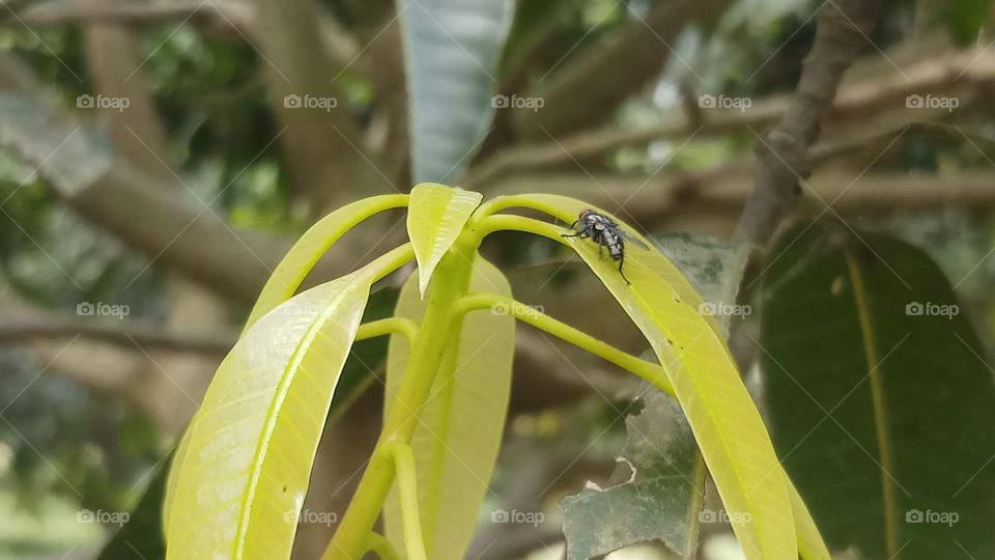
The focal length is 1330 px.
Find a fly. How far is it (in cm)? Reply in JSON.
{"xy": [604, 235], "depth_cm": 15.7}
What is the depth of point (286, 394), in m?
0.129
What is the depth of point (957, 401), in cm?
20.8
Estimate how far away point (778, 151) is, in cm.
20.8
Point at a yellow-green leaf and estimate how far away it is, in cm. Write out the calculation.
Location: (316, 250)
Edge pixels: (246, 323), (399, 194)
Size in pixels = √((399 - 246)² + (323 - 194)²) = 200 px
Real size ≈ 2.3 cm
Depth = focal length · real size / size in pixels = 1330 · 2.3 / 200 = 15.3 cm
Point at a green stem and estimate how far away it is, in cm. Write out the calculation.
Location: (567, 335)
Edge pixels: (465, 296), (673, 389)
Size in pixels = √((673 - 465)² + (389 - 296)²) = 228 px
Real size ≈ 2.5 cm
Depth = focal length · real size / size in pixels = 1330 · 2.5 / 228 = 14.6 cm
